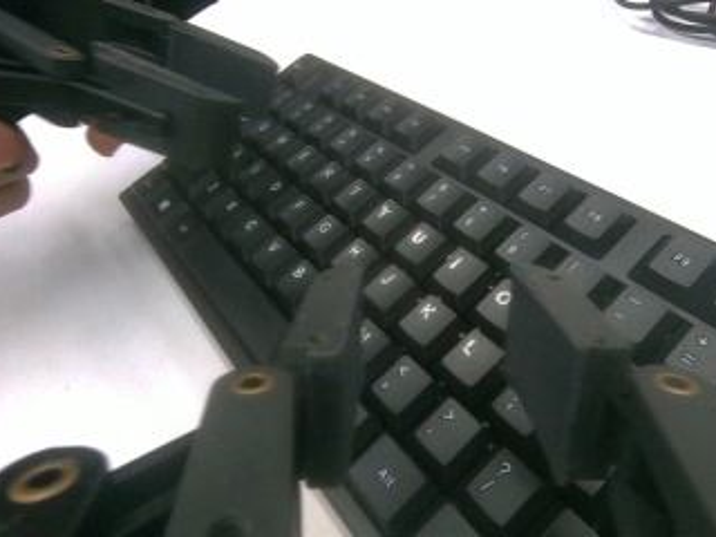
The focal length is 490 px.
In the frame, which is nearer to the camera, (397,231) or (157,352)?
(397,231)

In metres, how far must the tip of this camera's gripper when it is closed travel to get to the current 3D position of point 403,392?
0.037

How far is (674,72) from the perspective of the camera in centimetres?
20.4

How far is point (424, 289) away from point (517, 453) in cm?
5.9

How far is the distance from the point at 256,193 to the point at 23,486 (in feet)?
0.552

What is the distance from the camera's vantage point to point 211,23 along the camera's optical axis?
15.22 inches

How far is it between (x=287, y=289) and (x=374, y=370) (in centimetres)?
4.6

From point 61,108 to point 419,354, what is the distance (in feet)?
0.407

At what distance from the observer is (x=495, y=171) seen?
170mm

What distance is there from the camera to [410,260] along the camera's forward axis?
16.1 cm

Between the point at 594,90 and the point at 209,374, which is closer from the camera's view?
the point at 209,374

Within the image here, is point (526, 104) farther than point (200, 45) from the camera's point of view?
Yes

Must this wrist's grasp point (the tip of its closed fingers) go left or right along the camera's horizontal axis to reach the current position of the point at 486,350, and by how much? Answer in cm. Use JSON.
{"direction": "right", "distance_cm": 1.9}

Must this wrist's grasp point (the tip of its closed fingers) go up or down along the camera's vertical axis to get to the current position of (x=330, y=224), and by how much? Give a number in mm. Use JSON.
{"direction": "up", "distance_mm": 23}

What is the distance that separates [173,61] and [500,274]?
0.145m

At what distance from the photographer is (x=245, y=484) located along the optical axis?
0.160 feet

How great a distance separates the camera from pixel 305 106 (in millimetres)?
234

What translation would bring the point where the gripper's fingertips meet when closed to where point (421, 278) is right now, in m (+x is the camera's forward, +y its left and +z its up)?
(0.048, -0.004, 0.003)

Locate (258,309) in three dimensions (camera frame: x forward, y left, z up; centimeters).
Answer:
(17.4, 3.5, -1.5)

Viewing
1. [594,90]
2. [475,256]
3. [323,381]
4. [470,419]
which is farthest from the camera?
[594,90]

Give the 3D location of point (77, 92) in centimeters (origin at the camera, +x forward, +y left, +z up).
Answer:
(14.0, 7.8, 4.9)

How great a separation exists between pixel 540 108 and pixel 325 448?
19.8 centimetres

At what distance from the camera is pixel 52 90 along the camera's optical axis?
5.44 inches

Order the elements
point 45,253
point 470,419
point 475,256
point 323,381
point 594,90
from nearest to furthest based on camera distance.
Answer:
point 323,381
point 470,419
point 475,256
point 594,90
point 45,253

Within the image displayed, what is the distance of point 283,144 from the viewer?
0.732 feet

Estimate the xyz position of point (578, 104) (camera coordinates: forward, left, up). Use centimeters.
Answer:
(21.1, -9.9, 7.4)

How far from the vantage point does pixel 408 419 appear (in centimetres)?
13.2
